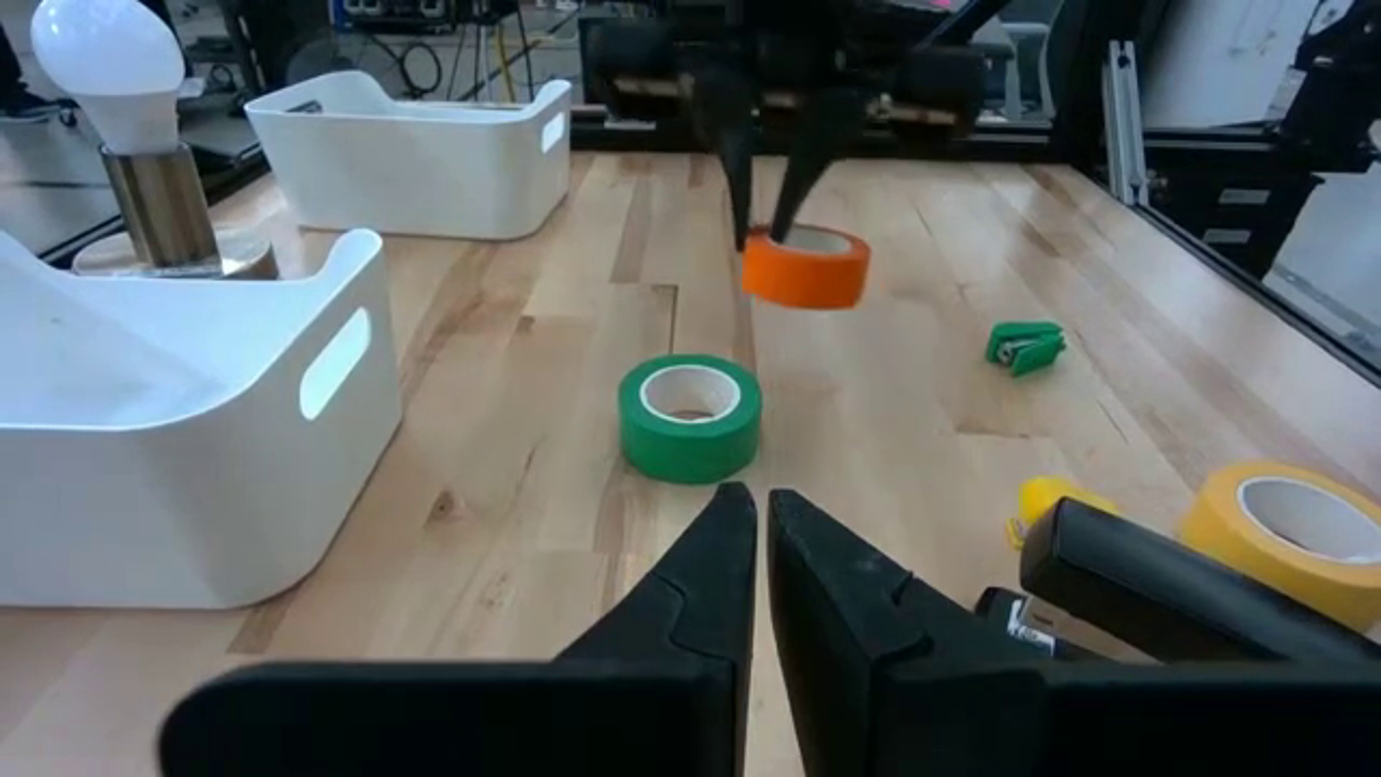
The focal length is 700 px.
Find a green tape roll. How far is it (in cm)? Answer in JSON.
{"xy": [687, 396], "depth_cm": 31.8}
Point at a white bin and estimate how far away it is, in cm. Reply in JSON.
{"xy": [195, 385], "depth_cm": 31.7}
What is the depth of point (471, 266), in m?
0.450
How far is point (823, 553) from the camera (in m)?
0.082
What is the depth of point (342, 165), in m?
0.458
